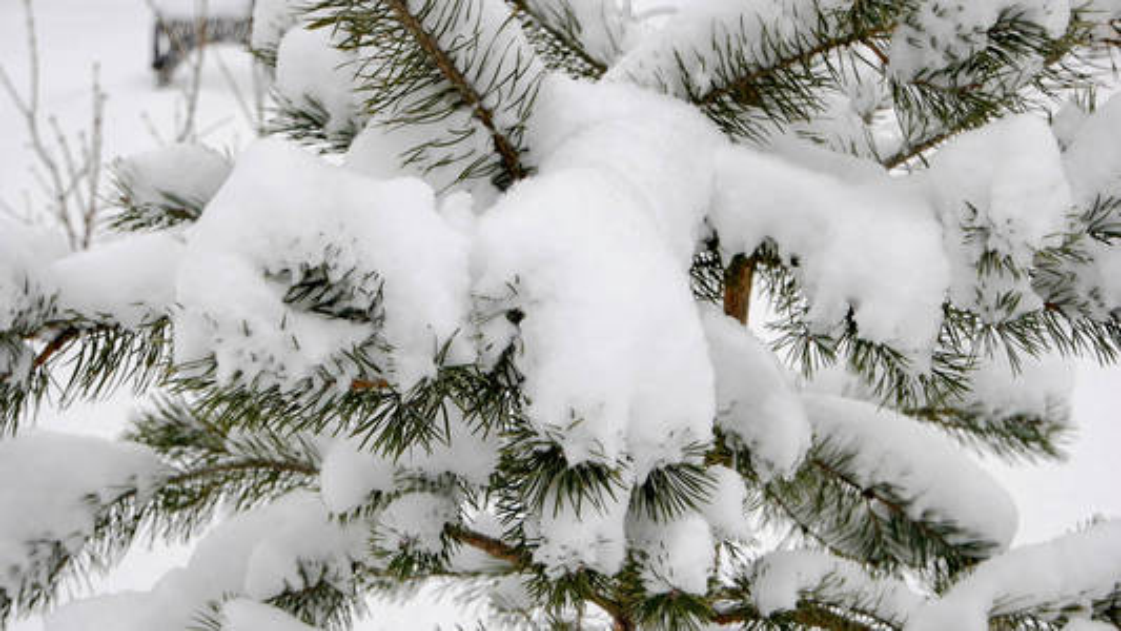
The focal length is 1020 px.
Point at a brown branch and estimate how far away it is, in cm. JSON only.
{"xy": [739, 287], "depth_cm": 101.9}
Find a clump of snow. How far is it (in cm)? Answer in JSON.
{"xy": [606, 278], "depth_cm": 67.7}
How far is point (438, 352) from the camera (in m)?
0.65
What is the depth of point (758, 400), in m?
0.91
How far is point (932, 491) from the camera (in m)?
1.14
